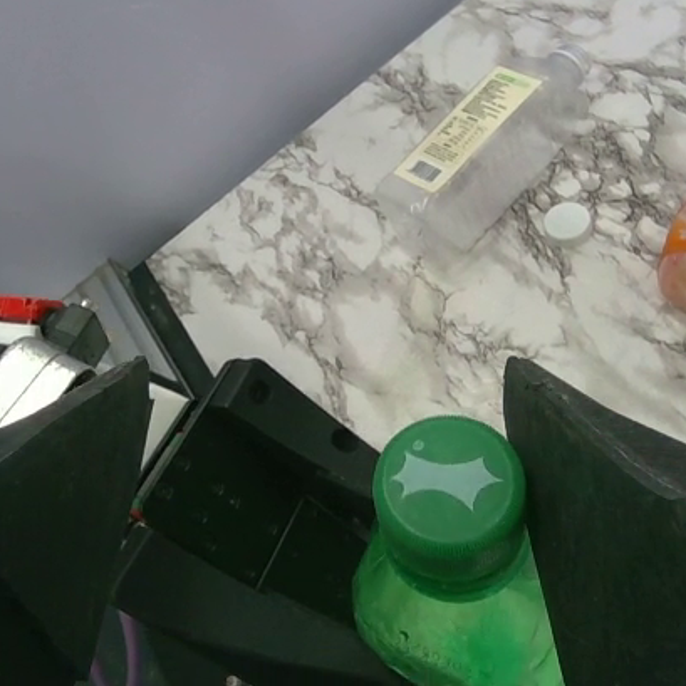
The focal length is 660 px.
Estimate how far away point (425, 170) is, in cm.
55.1
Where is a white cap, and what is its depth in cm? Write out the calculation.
Position in the image: (569, 223)
Endpoints: (544, 223), (591, 223)
Size in the image = 591 - 544 = 47 px
Real size ≈ 3.8 cm
Distance from the camera = focal length × real size / size in the image = 660 × 3.8 / 47 = 53.4 cm
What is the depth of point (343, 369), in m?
0.58
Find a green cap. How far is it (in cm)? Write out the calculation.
Position in the image: (450, 488)
Endpoints: (449, 416), (449, 582)
Size in the image = 582 - 416 = 166 px
Real size ≈ 3.1 cm
Distance from the camera = focal length × real size / size in the image = 660 × 3.1 / 166 = 12.3 cm
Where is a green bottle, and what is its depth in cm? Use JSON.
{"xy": [431, 626], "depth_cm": 15.6}
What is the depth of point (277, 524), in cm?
22.0
